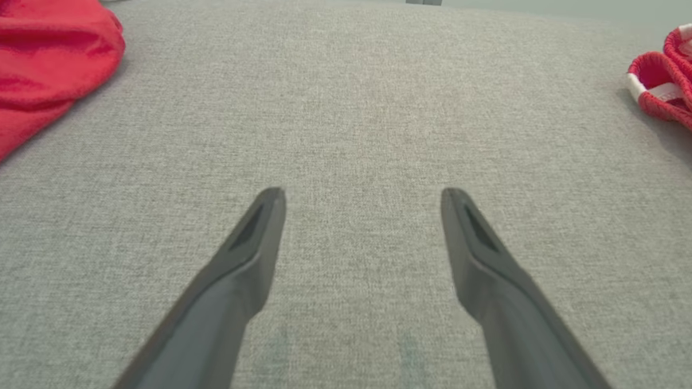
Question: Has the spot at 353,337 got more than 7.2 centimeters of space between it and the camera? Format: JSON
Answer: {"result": true}

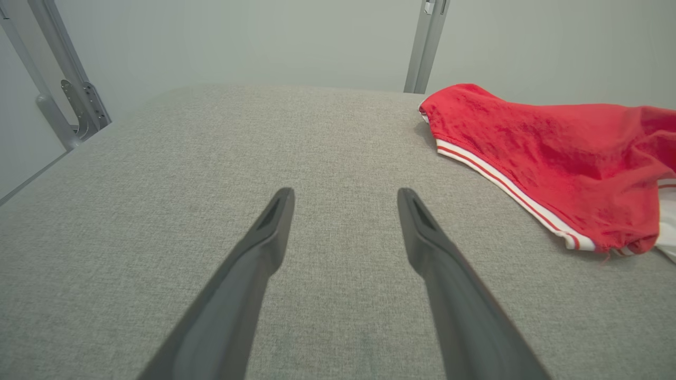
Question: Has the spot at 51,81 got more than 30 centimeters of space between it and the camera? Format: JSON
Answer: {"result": true}

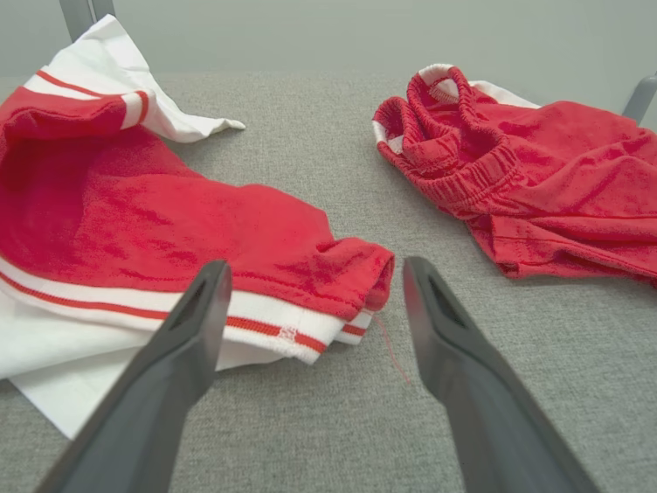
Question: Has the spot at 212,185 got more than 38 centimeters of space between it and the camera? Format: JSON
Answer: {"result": false}

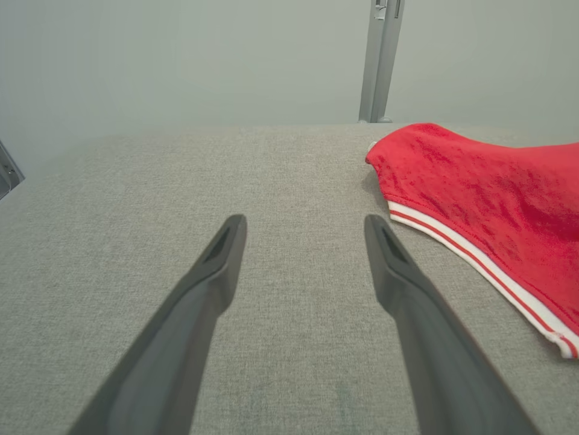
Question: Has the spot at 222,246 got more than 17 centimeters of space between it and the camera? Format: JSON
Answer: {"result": false}

